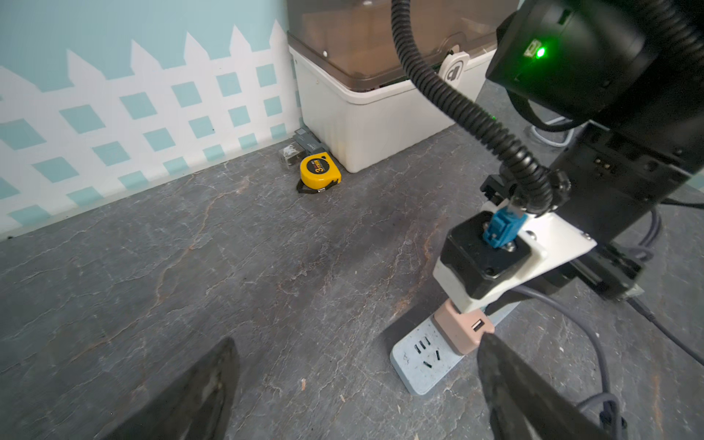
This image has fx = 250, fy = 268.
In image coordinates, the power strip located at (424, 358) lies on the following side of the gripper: right.
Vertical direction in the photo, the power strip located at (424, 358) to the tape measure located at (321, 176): up.
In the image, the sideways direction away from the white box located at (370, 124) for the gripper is left.
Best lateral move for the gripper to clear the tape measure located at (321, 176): right.
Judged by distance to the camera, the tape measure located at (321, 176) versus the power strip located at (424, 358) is farther.
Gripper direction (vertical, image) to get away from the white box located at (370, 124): down.
